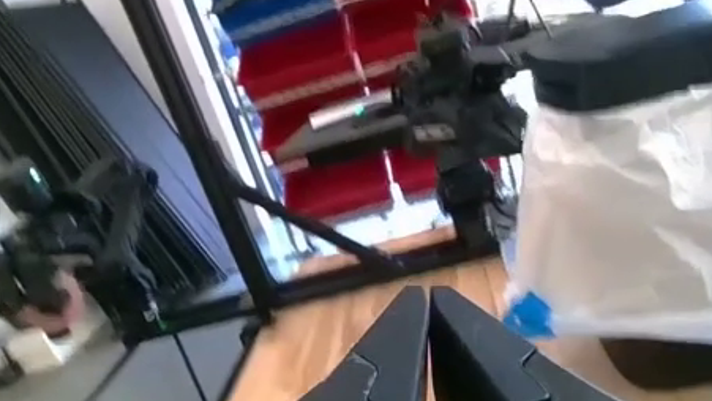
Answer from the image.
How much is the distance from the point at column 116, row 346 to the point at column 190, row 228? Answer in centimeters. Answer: ~77.3cm
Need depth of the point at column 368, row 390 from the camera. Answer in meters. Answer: ~0.061m
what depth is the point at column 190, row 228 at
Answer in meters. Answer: ~3.046m
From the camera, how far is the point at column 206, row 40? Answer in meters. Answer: ~3.058m
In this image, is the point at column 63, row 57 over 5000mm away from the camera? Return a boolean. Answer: false
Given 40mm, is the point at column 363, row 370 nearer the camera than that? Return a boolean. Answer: false
